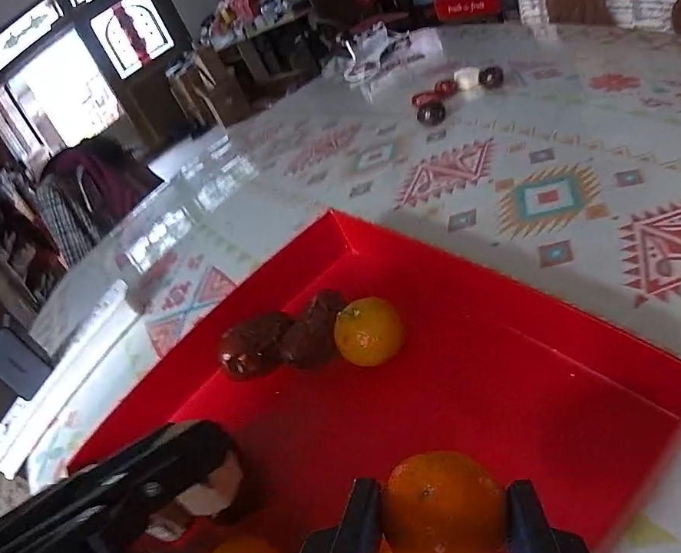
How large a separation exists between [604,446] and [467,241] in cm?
15.5

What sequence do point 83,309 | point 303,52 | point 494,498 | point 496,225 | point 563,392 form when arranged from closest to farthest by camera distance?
point 494,498 < point 563,392 < point 496,225 < point 83,309 < point 303,52

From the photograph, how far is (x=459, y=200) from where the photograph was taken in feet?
1.025

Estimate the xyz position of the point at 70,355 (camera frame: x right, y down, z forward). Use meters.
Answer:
(-0.248, 0.057, 0.375)

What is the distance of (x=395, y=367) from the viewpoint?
0.221 m

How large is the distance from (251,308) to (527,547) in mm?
233

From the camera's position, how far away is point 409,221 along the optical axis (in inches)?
12.47

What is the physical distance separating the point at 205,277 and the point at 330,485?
9.91 inches

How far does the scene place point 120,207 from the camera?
116.1 cm

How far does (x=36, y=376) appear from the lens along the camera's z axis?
0.356 meters

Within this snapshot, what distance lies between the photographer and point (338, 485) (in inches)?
7.36

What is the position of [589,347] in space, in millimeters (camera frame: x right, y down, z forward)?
(96, 26, 163)

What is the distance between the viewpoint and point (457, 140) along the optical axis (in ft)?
1.261

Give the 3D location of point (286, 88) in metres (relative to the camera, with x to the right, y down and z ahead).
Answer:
(-0.527, -1.662, 3.932)

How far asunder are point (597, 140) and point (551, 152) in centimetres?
3.8

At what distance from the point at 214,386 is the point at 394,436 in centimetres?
12.9

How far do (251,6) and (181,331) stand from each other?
4.162 metres

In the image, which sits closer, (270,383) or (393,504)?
(393,504)

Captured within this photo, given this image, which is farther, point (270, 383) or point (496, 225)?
point (496, 225)

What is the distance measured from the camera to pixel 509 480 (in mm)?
155

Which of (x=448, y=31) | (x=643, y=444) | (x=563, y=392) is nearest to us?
(x=643, y=444)

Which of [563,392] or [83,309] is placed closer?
[563,392]

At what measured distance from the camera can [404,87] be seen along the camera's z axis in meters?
0.560
